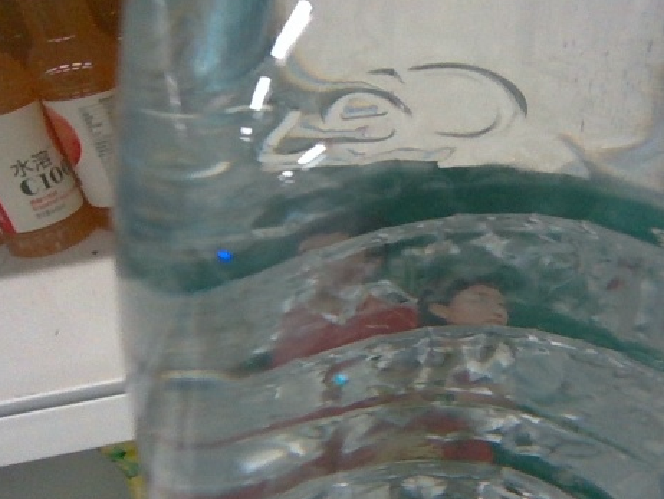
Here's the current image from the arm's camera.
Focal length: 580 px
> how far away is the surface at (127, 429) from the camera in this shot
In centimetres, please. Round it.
About 32 cm.
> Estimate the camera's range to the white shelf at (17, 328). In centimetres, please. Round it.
About 38 cm.
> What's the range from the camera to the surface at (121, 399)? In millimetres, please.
About 313 mm.
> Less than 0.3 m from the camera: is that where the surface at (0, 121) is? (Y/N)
N.
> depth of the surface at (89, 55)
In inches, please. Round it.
About 16 in.
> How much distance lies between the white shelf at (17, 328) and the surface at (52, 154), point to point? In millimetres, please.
About 127 mm.
